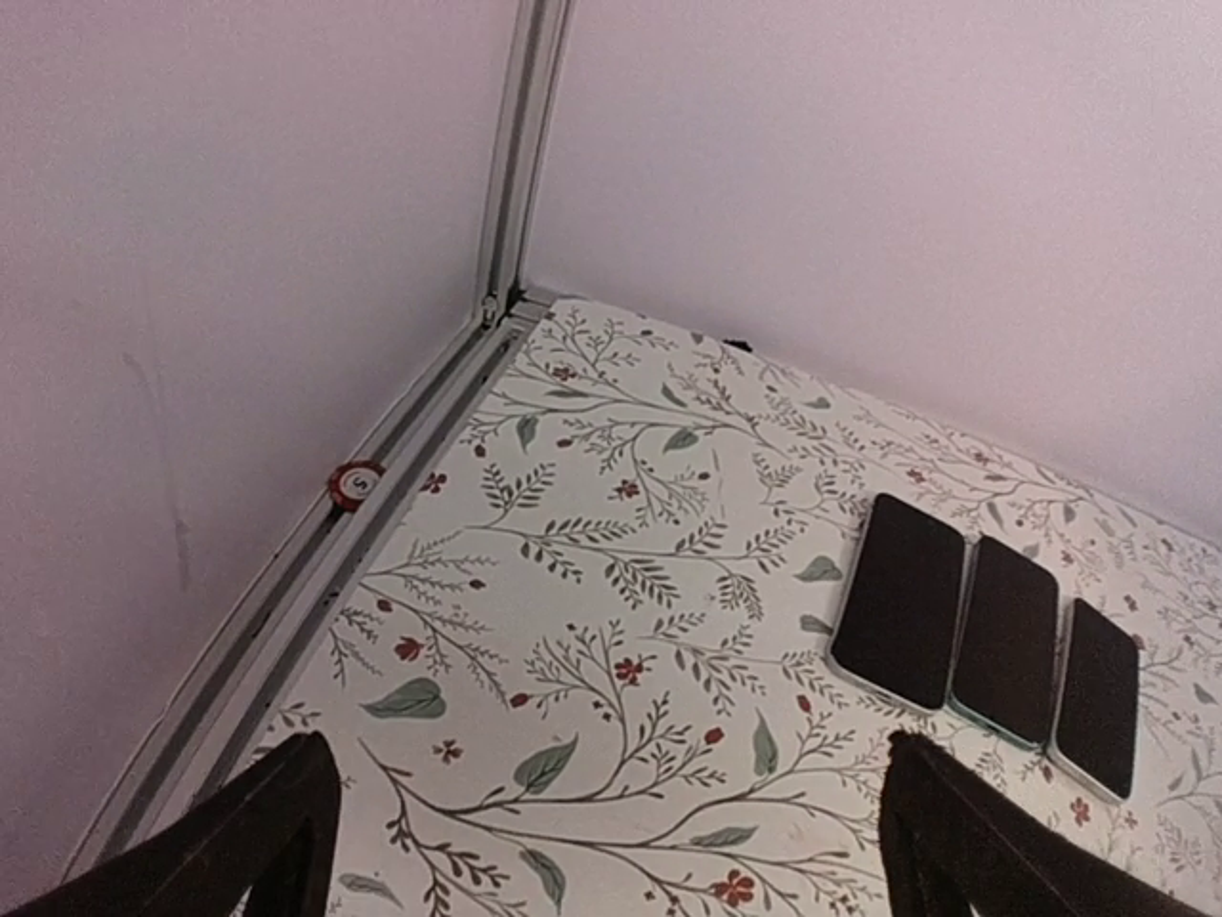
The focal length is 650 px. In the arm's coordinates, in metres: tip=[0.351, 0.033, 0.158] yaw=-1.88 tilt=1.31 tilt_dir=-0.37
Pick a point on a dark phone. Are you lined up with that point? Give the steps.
Dark phone: at (892, 640)
Spot straight below the gripper: (512, 909)
Offset right in the picture ≈ 0.184 m
Offset up in the picture ≈ 0.130 m
Picture right, in the arm's axes = (cos(yaw), sin(yaw)) = (cos(-1.88), sin(-1.88)) = (-0.304, -0.953)
Picture up, in the arm's axes = (-sin(yaw), cos(yaw)) = (0.953, -0.304)
Move = offset right × picture right + offset up × picture up = 0.184 × (-0.304, -0.953) + 0.130 × (0.953, -0.304) = (0.068, -0.215) m
Goal = tip + move = (0.351, 0.033) + (0.068, -0.215) = (0.419, -0.182) m
Length of the move = √(0.068² + (-0.215)²) = 0.225 m
Lined up (within 0.02 m)? 0.225 ≥ 0.02, so no
